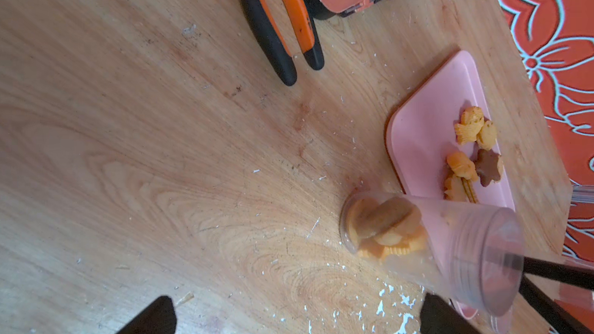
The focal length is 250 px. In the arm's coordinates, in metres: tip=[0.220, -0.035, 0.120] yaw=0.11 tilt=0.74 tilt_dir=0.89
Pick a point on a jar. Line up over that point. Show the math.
Jar: at (438, 244)
Spot straight below the gripper: (215, 243)
Gap right in the image ≈ 0.129 m
Gap up in the image ≈ 0.000 m
Image right, in the arm's axes = (cos(yaw), sin(yaw)) = (cos(0.11), sin(0.11)) = (0.994, 0.110)
Image up, in the arm's axes = (-sin(yaw), cos(yaw)) = (-0.110, 0.994)
Move = gap right * image right + gap up * image up = 0.129 * (0.994, 0.110) + 0.000 * (-0.110, 0.994) = (0.128, 0.014) m
New position = tip + move = (0.220, -0.035) + (0.128, 0.014) = (0.348, -0.021) m
Length of the move = sqrt(0.128^2 + 0.014^2) = 0.129 m
Lined up already (within 0.02 m)? 0.129 >= 0.02, so no
